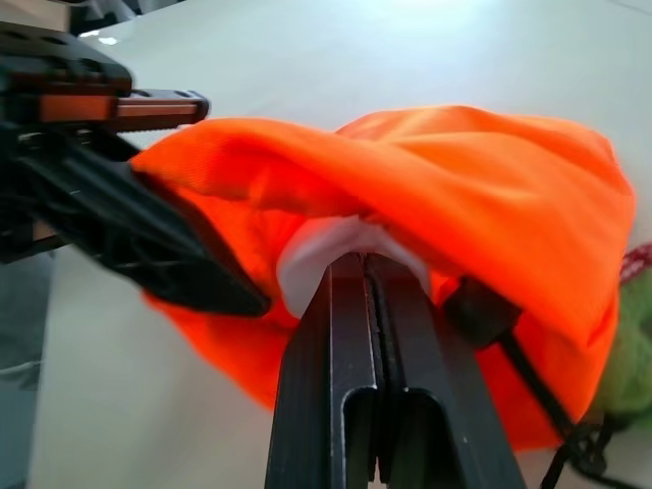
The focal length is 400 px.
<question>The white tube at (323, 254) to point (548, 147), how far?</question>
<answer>roughly 8.8 centimeters</answer>
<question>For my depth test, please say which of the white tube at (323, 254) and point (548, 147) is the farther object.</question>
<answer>Point (548, 147) sits farther back.</answer>
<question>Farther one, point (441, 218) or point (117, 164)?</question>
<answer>The more distant is point (117, 164).</answer>
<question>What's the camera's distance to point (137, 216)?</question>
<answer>Close to 9.7 centimeters.</answer>
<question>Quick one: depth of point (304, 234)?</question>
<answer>Maybe 9.7 centimeters.</answer>
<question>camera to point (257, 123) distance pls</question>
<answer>8.6 centimeters, roughly.</answer>
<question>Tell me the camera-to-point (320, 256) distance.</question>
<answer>That's 9.5 centimeters.</answer>
